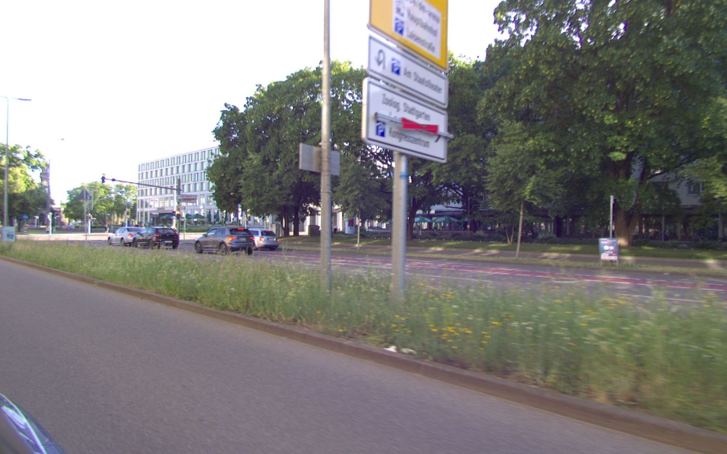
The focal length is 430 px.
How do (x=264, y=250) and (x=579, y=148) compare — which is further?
(x=264, y=250)

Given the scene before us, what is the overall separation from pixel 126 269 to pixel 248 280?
4.30 meters

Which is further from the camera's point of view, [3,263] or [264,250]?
[264,250]

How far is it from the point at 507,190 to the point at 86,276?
17.6 meters

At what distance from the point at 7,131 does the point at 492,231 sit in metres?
50.5

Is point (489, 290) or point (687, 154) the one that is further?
point (687, 154)

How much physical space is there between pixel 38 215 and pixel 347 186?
77.9 m

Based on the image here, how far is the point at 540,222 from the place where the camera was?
1038 inches

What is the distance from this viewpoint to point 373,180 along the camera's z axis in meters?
31.7

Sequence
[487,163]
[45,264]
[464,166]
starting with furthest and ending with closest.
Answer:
[487,163] > [464,166] > [45,264]

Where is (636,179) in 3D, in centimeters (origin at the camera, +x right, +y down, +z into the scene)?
(1387, -234, 2145)

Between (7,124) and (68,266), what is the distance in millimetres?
17974

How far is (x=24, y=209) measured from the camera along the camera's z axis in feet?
248

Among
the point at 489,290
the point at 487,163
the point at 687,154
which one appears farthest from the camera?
the point at 487,163

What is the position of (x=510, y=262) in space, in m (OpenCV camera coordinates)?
(7.01, 1.63, 20.30)

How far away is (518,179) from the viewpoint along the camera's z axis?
72.1 feet

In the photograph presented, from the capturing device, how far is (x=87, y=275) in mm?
11364

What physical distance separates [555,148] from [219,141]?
1154 inches

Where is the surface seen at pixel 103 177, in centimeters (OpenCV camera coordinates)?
(-2306, -425, 3779)

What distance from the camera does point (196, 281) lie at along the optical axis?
890cm

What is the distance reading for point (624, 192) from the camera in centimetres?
2109

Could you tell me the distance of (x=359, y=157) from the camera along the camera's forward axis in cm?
3053

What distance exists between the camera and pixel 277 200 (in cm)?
3330
